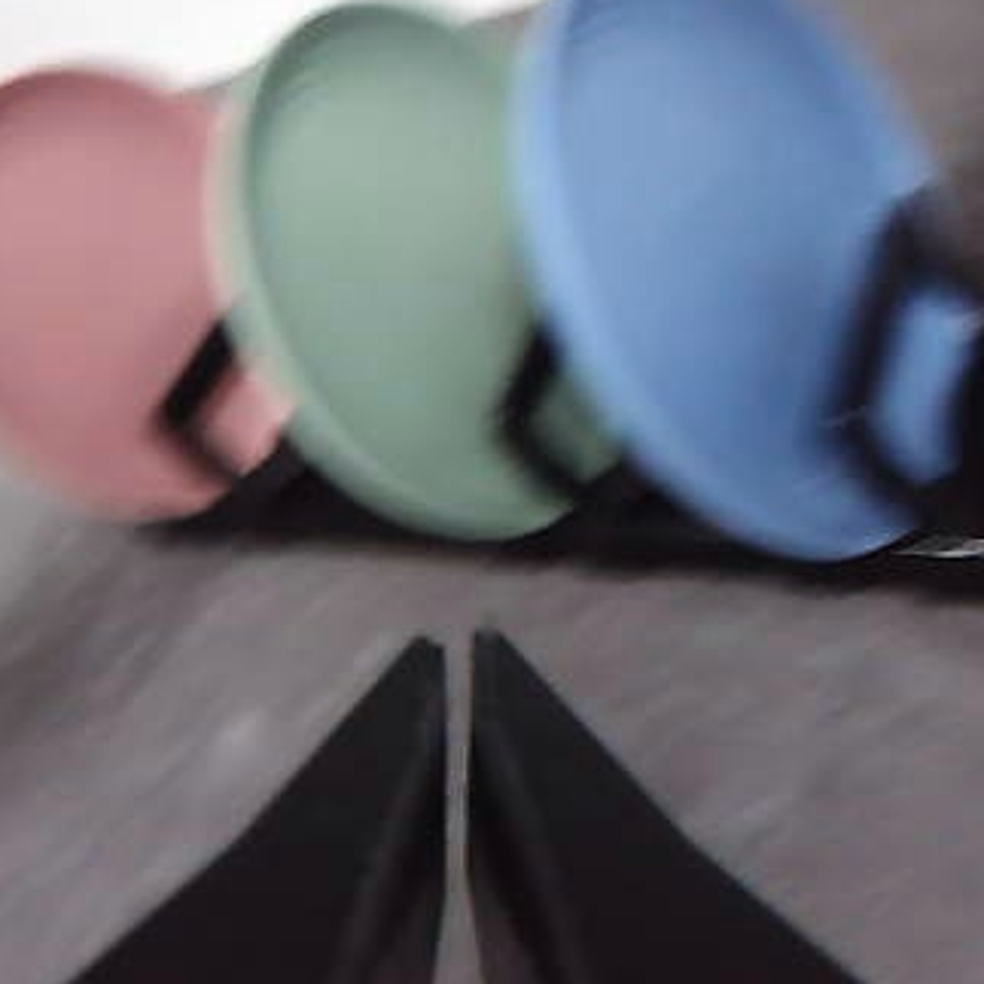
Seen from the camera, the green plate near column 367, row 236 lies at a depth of 0.476 m.
